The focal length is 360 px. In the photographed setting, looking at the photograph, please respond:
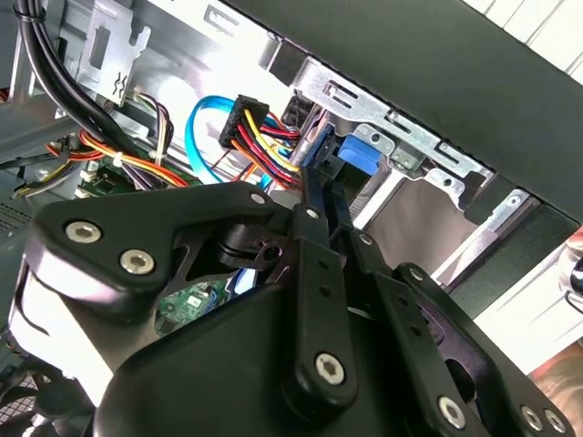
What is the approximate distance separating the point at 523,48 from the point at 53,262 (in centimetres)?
13.8

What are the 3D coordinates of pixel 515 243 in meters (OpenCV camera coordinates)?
(0.089, 0.011, 0.141)

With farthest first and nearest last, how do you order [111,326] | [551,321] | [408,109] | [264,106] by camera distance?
[551,321] → [264,106] → [408,109] → [111,326]

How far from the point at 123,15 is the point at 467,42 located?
20.7 cm

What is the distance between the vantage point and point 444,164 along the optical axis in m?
0.135

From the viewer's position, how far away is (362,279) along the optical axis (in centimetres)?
10.7

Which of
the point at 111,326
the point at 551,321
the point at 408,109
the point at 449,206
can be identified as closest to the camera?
the point at 111,326

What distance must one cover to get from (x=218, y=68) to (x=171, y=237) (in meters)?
0.242

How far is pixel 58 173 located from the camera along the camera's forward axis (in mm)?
319

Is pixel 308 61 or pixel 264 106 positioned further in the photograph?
pixel 264 106

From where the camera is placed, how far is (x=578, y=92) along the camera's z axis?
4.50 inches

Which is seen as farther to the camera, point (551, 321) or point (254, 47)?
point (551, 321)

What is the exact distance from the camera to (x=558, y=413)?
3.29 inches

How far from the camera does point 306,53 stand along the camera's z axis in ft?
0.393

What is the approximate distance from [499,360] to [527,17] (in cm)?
26.9

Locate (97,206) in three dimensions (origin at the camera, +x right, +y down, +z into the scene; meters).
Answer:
(-0.042, -0.002, 0.078)

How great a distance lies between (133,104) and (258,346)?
0.293m

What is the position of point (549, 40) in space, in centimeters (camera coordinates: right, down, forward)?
(19.0, -12.9, 26.1)

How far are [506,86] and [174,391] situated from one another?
0.416 feet

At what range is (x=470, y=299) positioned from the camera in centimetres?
15.5

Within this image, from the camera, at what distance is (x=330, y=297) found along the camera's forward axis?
0.272 feet

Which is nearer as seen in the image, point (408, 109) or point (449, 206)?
point (408, 109)

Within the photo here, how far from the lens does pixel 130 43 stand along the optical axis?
0.231m
